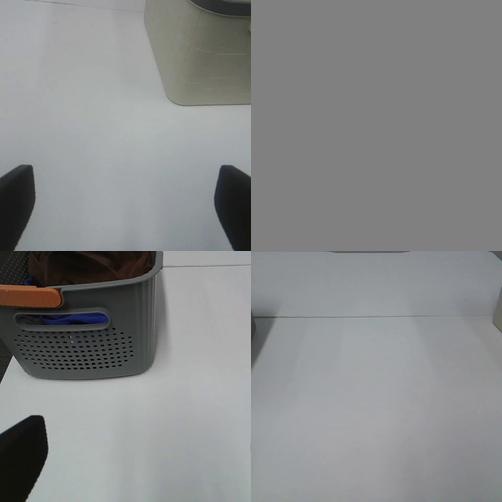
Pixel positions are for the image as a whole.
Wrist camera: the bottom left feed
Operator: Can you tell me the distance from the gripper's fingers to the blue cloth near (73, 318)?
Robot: approx. 10.5in
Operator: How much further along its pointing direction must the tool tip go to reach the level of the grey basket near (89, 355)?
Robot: approx. 10.8in
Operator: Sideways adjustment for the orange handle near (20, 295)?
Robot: 5.7in left
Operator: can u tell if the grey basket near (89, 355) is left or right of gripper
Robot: left
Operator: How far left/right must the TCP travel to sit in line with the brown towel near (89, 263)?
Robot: 4.3in left
